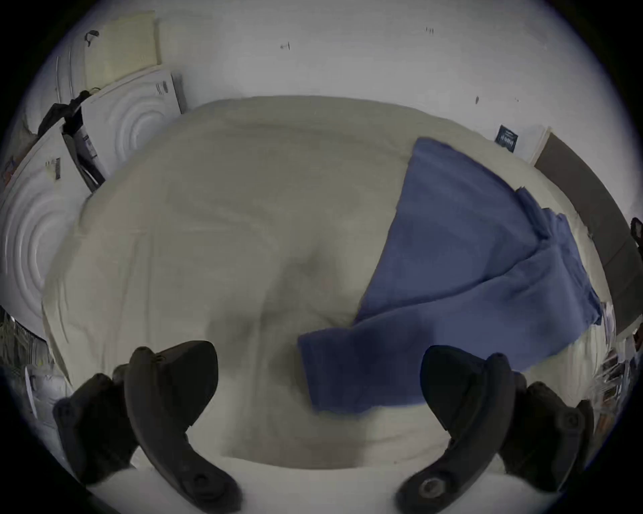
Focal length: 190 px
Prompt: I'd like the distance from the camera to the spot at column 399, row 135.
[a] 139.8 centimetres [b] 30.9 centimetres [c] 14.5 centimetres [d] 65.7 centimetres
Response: b

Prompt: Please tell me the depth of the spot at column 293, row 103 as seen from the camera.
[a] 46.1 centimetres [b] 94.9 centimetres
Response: a

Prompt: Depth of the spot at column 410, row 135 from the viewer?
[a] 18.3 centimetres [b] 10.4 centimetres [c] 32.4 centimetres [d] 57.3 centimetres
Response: c

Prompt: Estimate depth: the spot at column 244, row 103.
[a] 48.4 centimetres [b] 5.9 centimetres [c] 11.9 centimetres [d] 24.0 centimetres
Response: a

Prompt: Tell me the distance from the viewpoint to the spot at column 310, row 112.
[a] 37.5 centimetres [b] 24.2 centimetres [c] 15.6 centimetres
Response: a

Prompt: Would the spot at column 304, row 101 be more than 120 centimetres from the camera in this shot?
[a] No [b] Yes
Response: a

